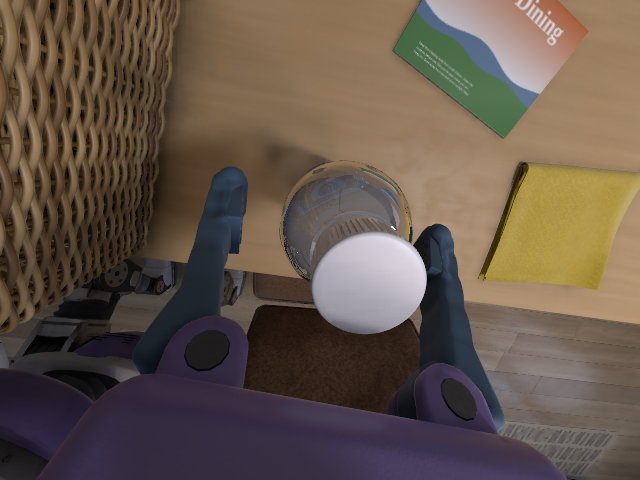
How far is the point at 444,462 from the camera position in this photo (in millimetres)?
38

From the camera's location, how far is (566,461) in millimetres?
1624

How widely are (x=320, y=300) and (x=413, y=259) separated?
0.026m

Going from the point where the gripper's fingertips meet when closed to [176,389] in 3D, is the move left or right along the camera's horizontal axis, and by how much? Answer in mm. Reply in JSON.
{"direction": "left", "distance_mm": 32}

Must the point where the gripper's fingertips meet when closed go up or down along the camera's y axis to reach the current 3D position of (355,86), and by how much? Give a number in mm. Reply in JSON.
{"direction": "up", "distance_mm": 135}

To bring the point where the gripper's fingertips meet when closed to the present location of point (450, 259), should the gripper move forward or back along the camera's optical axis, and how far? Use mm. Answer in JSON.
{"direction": "back", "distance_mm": 21}

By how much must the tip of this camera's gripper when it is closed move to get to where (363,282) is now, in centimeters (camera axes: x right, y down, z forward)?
(0.2, 2.5, -7.6)

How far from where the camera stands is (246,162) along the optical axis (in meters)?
0.242

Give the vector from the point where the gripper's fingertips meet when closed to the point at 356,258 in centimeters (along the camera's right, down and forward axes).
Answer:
(0.0, 1.8, -7.8)

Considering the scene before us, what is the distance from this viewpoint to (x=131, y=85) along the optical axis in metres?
0.169

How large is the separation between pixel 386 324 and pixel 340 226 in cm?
3.0

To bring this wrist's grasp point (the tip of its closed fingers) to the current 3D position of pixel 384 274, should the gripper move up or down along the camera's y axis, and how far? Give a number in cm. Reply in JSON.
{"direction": "down", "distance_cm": 2.3}

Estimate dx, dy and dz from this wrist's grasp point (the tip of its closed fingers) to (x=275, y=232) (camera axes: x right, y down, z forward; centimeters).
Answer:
(-6.1, 0.5, 13.3)

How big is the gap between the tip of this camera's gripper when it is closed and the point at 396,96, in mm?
169

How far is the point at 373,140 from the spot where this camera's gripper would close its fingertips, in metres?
0.144

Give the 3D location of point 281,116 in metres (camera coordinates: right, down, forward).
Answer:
(-0.039, -0.124, 0.229)

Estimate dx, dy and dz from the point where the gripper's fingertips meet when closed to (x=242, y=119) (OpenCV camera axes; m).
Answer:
(-0.086, -0.107, 0.094)

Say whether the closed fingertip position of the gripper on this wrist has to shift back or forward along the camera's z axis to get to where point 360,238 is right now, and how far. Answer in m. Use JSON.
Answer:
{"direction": "back", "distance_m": 0.080}

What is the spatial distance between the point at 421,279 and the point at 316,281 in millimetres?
27

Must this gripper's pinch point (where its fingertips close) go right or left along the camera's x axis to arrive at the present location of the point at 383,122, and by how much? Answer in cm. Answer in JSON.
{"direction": "right", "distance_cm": 5.6}
